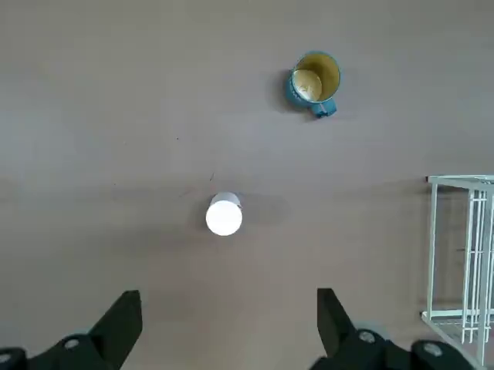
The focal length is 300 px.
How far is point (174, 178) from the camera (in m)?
0.580
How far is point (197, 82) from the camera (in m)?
0.560
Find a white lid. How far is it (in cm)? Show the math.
Position in the image: (224, 215)
Edges: (206, 218), (241, 218)
Size in pixels = 241 - 206 = 35 px
Real size ≈ 5.7 cm
Distance from the camera = focal length × real size / size in pixels = 300 × 5.7 / 35 = 48.9 cm
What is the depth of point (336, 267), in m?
0.616
